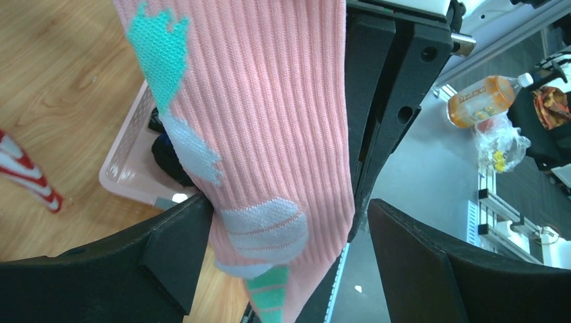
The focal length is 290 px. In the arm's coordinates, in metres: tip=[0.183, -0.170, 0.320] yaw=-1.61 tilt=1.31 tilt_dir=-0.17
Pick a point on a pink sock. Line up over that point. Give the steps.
Pink sock: pixel (240, 57)
Spot straight below the gripper: (289, 200)
Offset right in the picture: about -0.044 m
Offset up in the picture: about 0.033 m
Picture right, in the arm's axes = (cos(yaw), sin(yaw)) = (cos(-1.61), sin(-1.61)) = (-0.039, -0.999)
Picture up, in the arm's axes = (-sin(yaw), cos(yaw)) = (0.999, -0.039)
Move = offset right * picture right + offset up * picture up = -0.044 * (-0.039, -0.999) + 0.033 * (0.999, -0.039) = (0.035, 0.043) m
Target = tip + move = (0.183, -0.170) + (0.035, 0.043) = (0.218, -0.127) m
Distance to move = sqrt(0.035^2 + 0.043^2) = 0.055 m
Lined up to begin with (within 0.02 m)? 0.055 >= 0.02, so no
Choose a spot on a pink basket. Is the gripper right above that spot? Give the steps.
Pink basket: pixel (133, 178)
Spot straight below the gripper: (289, 200)
Offset right in the picture: about -0.093 m
Offset up in the picture: about 0.093 m
Picture right, in the arm's axes = (cos(yaw), sin(yaw)) = (cos(-1.61), sin(-1.61)) = (-0.039, -0.999)
Picture up, in the arm's axes = (-sin(yaw), cos(yaw)) = (0.999, -0.039)
Move = offset right * picture right + offset up * picture up = -0.093 * (-0.039, -0.999) + 0.093 * (0.999, -0.039) = (0.097, 0.089) m
Target = tip + move = (0.183, -0.170) + (0.097, 0.089) = (0.280, -0.081) m
Distance to move = sqrt(0.097^2 + 0.089^2) = 0.132 m
Lined up (within 0.02 m)? 0.132 >= 0.02, so no
